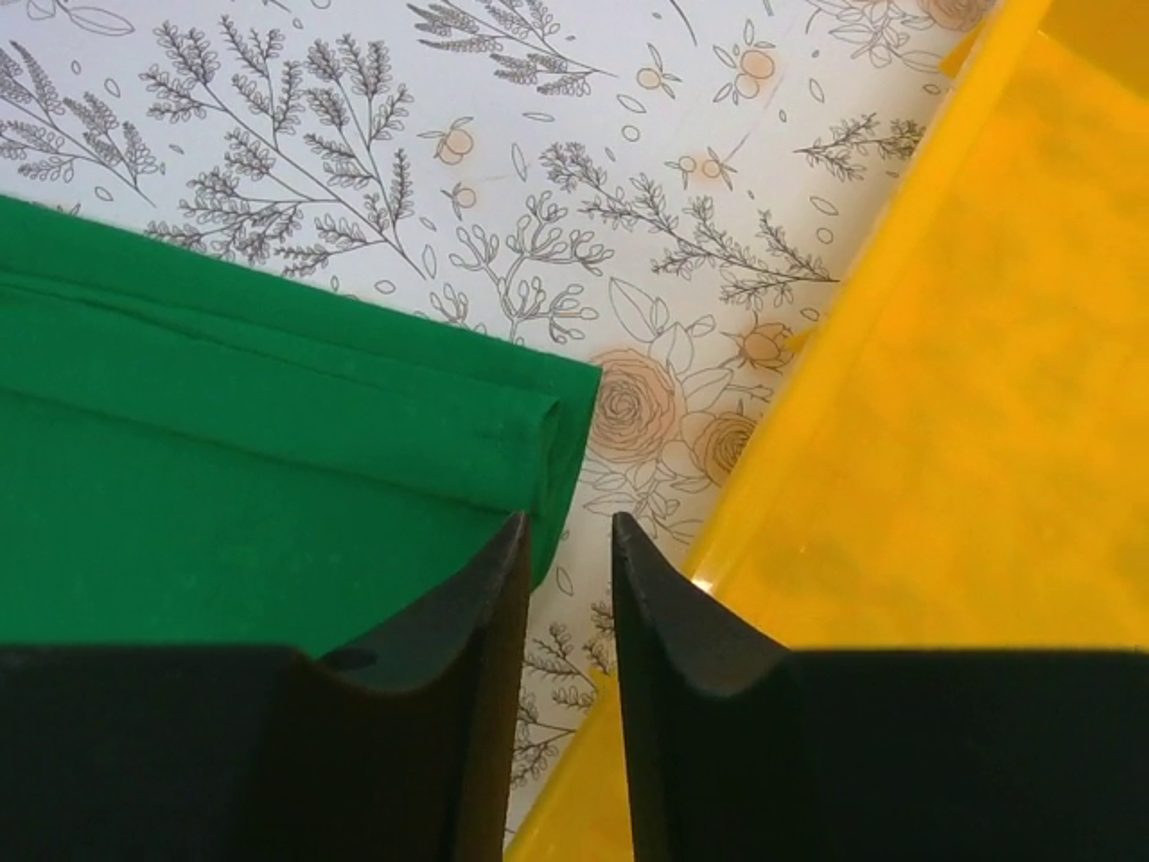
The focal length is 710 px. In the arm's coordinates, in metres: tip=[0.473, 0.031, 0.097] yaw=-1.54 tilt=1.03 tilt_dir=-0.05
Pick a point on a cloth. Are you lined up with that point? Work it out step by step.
Cloth: pixel (248, 457)
Going straight down, the gripper lands at: (540, 536)
Gap right in the picture ≈ -0.091 m
Gap up in the picture ≈ 0.024 m
Picture right, in the arm's axes = (cos(yaw), sin(yaw)) = (cos(-1.54), sin(-1.54)) = (0.031, -1.000)
Picture up, in the arm's axes = (-sin(yaw), cos(yaw)) = (1.000, 0.031)
Move = gap right × picture right + gap up × picture up = -0.091 × (0.031, -1.000) + 0.024 × (1.000, 0.031) = (0.021, 0.092) m
Target = tip + move = (0.473, 0.031) + (0.021, 0.092) = (0.494, 0.123) m
Distance to move = √(0.021² + 0.092²) = 0.094 m
Lined up (within 0.02 m)? 0.094 ≥ 0.02, so no
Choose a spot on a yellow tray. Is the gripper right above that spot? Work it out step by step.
Yellow tray: pixel (939, 489)
Going straight down, the gripper lands at: (540, 536)
Gap right in the picture ≈ 0.142 m
Gap up in the picture ≈ 0.017 m
Picture right, in the arm's axes = (cos(yaw), sin(yaw)) = (cos(-1.54), sin(-1.54)) = (0.031, -1.000)
Picture up, in the arm's axes = (-sin(yaw), cos(yaw)) = (1.000, 0.031)
Move = gap right × picture right + gap up × picture up = 0.142 × (0.031, -1.000) + 0.017 × (1.000, 0.031) = (0.021, -0.141) m
Target = tip + move = (0.473, 0.031) + (0.021, -0.141) = (0.494, -0.110) m
Distance to move = √(0.021² + (-0.141)²) = 0.143 m
Lined up (within 0.02 m)? 0.143 ≥ 0.02, so no
